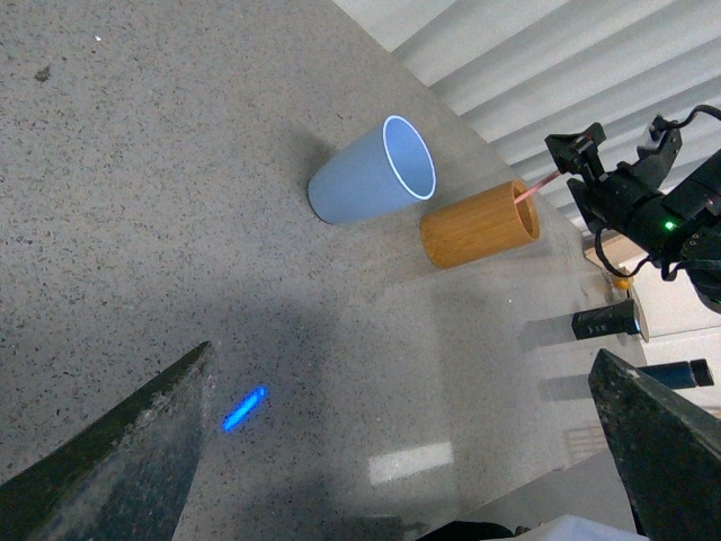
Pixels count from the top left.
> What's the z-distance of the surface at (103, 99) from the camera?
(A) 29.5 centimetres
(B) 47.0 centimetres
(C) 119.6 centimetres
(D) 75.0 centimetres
(A) 29.5 centimetres
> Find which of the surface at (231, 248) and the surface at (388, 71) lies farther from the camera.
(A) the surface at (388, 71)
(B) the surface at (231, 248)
(A) the surface at (388, 71)
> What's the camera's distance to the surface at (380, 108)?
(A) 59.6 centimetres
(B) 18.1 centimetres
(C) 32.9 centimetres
(A) 59.6 centimetres
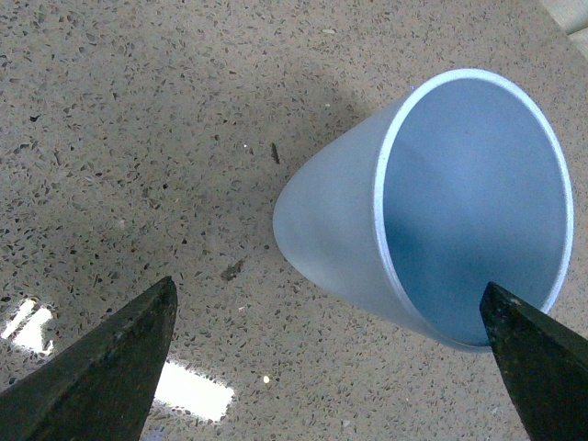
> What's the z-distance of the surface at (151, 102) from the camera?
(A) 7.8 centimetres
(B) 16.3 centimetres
(B) 16.3 centimetres
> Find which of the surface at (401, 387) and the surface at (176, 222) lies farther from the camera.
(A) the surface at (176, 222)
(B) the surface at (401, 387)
(B) the surface at (401, 387)
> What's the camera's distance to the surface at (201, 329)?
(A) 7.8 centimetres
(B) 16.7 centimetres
(B) 16.7 centimetres
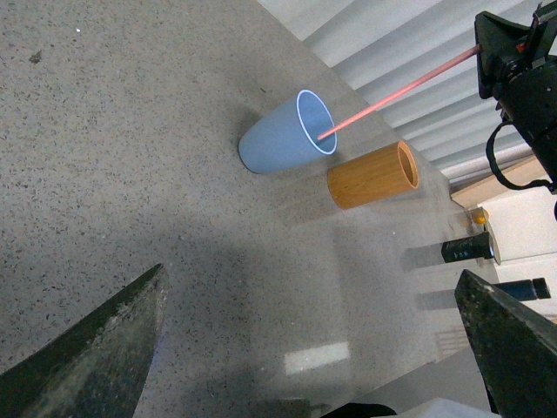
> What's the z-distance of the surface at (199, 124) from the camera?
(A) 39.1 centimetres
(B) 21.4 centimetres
(A) 39.1 centimetres
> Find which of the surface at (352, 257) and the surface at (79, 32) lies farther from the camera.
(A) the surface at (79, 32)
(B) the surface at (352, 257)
(B) the surface at (352, 257)
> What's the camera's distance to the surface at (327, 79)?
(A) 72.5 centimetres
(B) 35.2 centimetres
(A) 72.5 centimetres
